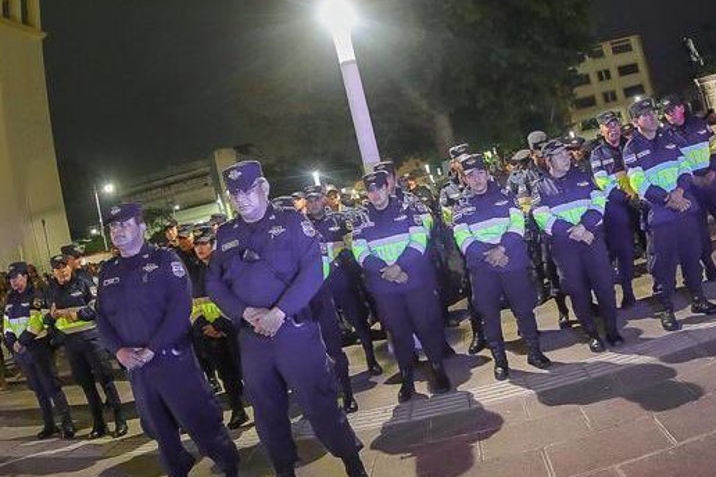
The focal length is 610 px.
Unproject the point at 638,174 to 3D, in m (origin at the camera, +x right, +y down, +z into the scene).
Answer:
(2.58, -0.61, 5.69)

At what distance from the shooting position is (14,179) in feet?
121

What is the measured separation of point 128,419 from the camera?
22.8 feet

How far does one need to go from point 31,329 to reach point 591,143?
262 inches

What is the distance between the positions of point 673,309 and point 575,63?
699 inches

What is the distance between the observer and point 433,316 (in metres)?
5.46

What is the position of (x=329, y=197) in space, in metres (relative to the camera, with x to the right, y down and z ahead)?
(-0.41, -0.60, 8.62)

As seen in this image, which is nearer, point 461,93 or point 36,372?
point 36,372

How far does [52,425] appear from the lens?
6946mm

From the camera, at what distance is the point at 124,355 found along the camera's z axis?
3.93 metres

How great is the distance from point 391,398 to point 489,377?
0.89 m

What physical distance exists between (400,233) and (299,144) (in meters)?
18.9

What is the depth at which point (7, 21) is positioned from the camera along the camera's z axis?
38.0 metres

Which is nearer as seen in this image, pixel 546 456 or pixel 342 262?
pixel 546 456

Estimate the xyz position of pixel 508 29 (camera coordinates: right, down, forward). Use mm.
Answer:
(4911, -6860, 19537)

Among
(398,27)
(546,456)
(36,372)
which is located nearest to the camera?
(546,456)

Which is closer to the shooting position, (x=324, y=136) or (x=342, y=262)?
(x=342, y=262)

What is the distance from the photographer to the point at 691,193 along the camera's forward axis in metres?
6.02

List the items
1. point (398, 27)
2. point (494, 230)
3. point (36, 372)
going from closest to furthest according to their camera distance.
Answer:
1. point (494, 230)
2. point (36, 372)
3. point (398, 27)

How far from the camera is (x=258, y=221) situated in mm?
3920

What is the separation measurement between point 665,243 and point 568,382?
176cm

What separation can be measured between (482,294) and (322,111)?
57.1 feet

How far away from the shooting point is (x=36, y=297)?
6539mm
